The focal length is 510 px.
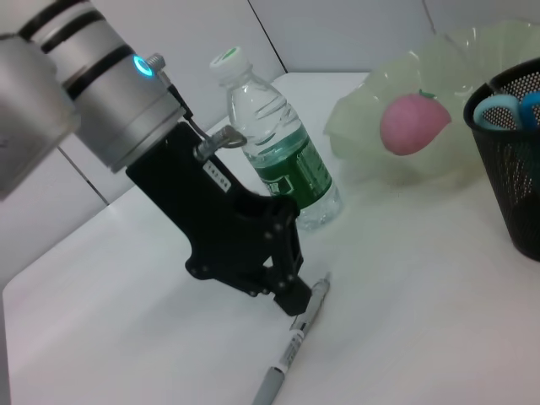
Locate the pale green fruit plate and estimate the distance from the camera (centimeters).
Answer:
(371, 153), 45.8 centimeters

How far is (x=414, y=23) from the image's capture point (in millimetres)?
609

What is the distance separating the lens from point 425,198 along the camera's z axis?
45.1cm

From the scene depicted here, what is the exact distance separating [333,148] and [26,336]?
440 millimetres

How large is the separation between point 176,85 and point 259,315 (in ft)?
1.799

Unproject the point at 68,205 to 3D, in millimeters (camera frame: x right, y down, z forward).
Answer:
(-338, 3, 839)

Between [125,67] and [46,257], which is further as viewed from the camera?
[46,257]

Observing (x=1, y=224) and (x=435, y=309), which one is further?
(x=1, y=224)

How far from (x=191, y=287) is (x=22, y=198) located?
16.63 inches

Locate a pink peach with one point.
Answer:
(413, 123)

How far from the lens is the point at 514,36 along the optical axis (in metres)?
0.491

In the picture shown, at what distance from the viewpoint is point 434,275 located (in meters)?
0.374

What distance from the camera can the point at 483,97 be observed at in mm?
329

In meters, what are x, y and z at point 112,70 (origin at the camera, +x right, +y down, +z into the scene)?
(-0.088, -0.072, 0.279)

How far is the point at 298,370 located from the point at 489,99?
22.0 centimetres

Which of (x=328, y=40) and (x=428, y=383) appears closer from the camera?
(x=428, y=383)

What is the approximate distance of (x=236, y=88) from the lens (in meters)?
0.435

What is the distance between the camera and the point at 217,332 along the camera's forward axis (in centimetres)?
44.9

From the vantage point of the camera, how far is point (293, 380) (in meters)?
0.362
